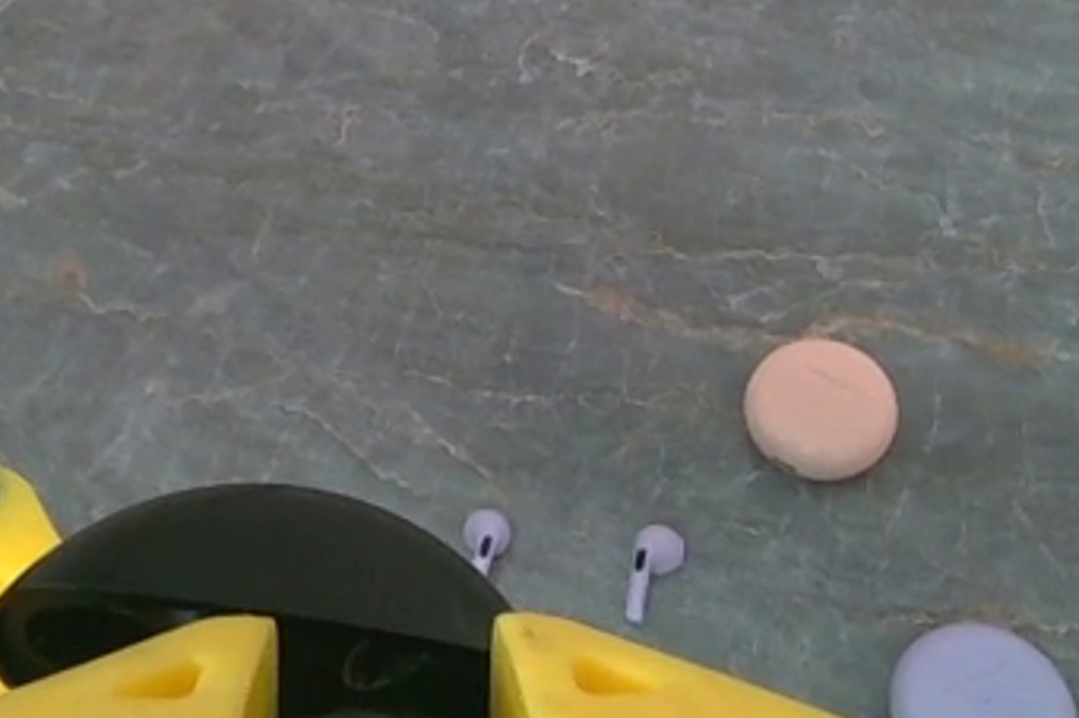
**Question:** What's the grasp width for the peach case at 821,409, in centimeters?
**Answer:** 4.9

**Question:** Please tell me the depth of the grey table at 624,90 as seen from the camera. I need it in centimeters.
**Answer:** 54.0

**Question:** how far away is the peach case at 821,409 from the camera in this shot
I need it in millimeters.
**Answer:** 414

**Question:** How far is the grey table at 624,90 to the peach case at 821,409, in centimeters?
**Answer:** 17.8

